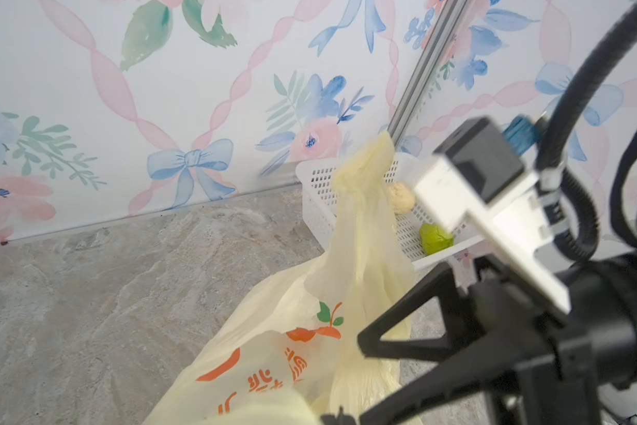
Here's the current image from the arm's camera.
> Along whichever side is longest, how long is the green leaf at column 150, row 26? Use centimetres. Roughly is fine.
8 centimeters
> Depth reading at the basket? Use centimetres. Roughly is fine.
64 centimeters
